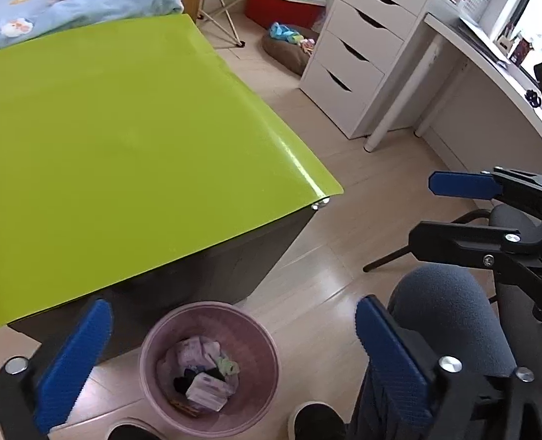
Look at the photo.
Prompt: Estimate the camera's range to the bin at (209, 365).
Response: Depth: 54.8 cm.

Prompt: Figure out whether the point at (61, 416) or the point at (53, 291) is nearer the camera.
Response: That's the point at (61, 416).

Prompt: Camera-to-point at (407, 122) range?
Response: Depth: 137.6 cm.

Prompt: How much distance separates the camera from the point at (32, 219)?
Response: 24.5 cm from the camera.

Prompt: Say the depth of the point at (416, 411).
Response: Maybe 6.3 cm.

Prompt: 20 cm — is the point at (195, 250) closer than that to the camera? Answer yes or no.
Response: No

Prompt: Looking at this photo, what's the depth of the point at (233, 235)?
Response: I'd say 31.6 cm.

